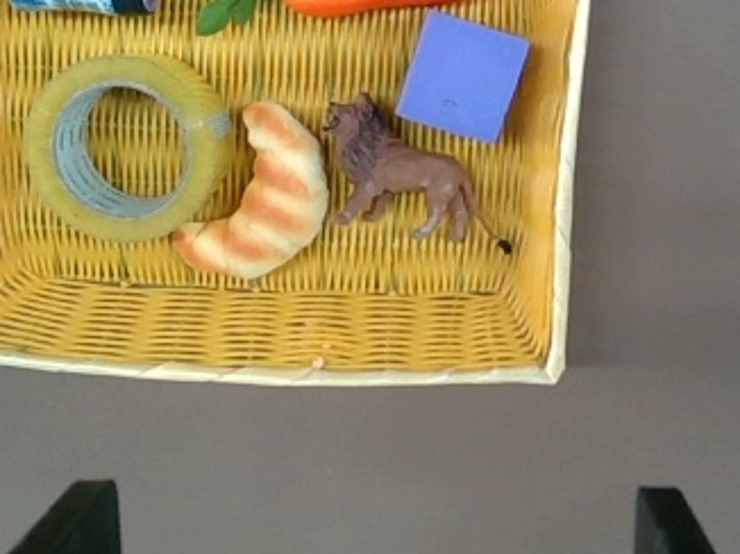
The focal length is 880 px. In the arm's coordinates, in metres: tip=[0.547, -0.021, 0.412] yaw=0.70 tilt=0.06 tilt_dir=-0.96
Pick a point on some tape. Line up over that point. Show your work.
Tape: at (66, 178)
Where the gripper would land: (423, 173)
Error right in the image ~ -0.212 m
Error up in the image ~ 0.002 m
Image right, in the arm's axes = (cos(yaw), sin(yaw)) = (cos(0.70), sin(0.70)) = (0.765, 0.644)
Image up, in the arm's axes = (-sin(yaw), cos(yaw)) = (-0.644, 0.765)
Move = error right * image right + error up * image up = -0.212 * (0.765, 0.644) + 0.002 * (-0.644, 0.765) = (-0.163, -0.135) m
New position = tip + move = (0.547, -0.021) + (-0.163, -0.135) = (0.384, -0.156) m
Length of the move = sqrt((-0.163)**2 + (-0.135)**2) = 0.212 m
Already lined up (within 0.02 m)? 0.212 >= 0.02, so no
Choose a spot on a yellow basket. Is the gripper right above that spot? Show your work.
Yellow basket: at (375, 307)
Where the gripper would land: (423, 173)
Error right in the image ~ -0.033 m
Error up in the image ~ -0.092 m
Image right, in the arm's axes = (cos(yaw), sin(yaw)) = (cos(0.70), sin(0.70)) = (0.765, 0.644)
Image up, in the arm's axes = (-sin(yaw), cos(yaw)) = (-0.644, 0.765)
Move = error right * image right + error up * image up = -0.033 * (0.765, 0.644) + (-0.092) * (-0.644, 0.765) = (0.034, -0.092) m
New position = tip + move = (0.547, -0.021) + (0.034, -0.092) = (0.581, -0.113) m
Length of the move = sqrt(0.034**2 + (-0.092)**2) = 0.098 m
Lined up (within 0.02 m)? 0.098 >= 0.02, so no
